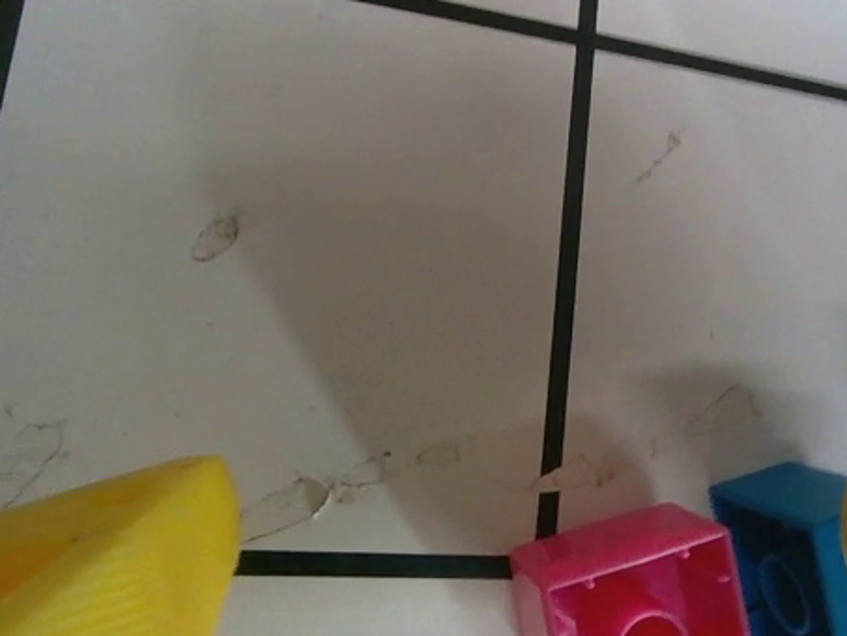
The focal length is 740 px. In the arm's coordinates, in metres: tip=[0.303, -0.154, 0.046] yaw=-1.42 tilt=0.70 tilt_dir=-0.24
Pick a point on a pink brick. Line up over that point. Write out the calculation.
Pink brick: pixel (634, 607)
Where the gripper would land: (469, 456)
Offset right in the picture ≈ 0.021 m
Offset up in the picture ≈ -0.020 m
Picture right, in the arm's axes = (cos(yaw), sin(yaw)) = (cos(-1.42), sin(-1.42)) = (0.150, -0.989)
Picture up, in the arm's axes = (-sin(yaw), cos(yaw)) = (0.989, 0.150)
Move = offset right × picture right + offset up × picture up = 0.021 × (0.150, -0.989) + (-0.020) × (0.989, 0.150) = (-0.017, -0.024) m
Target = tip + move = (0.303, -0.154) + (-0.017, -0.024) = (0.286, -0.178) m
Length of the move = √((-0.017)² + (-0.024)²) = 0.029 m
Lined up already (within 0.02 m)? 0.029 ≥ 0.02, so no
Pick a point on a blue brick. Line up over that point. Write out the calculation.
Blue brick: pixel (797, 560)
Where the gripper would land: (469, 456)
Offset right in the picture ≈ 0.050 m
Offset up in the picture ≈ -0.017 m
Picture right, in the arm's axes = (cos(yaw), sin(yaw)) = (cos(-1.42), sin(-1.42)) = (0.150, -0.989)
Picture up, in the arm's axes = (-sin(yaw), cos(yaw)) = (0.989, 0.150)
Move = offset right × picture right + offset up × picture up = 0.050 × (0.150, -0.989) + (-0.017) × (0.989, 0.150) = (-0.009, -0.052) m
Target = tip + move = (0.303, -0.154) + (-0.009, -0.052) = (0.294, -0.206) m
Length of the move = √((-0.009)² + (-0.052)²) = 0.053 m
Lined up already (within 0.02 m)? 0.053 ≥ 0.02, so no
